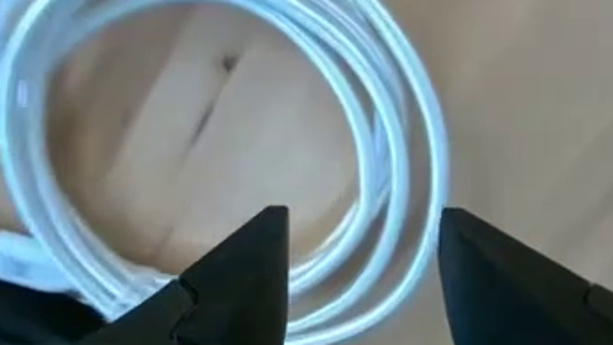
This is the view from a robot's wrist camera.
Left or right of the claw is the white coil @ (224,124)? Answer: left
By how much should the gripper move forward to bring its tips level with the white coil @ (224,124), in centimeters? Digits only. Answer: 9.5
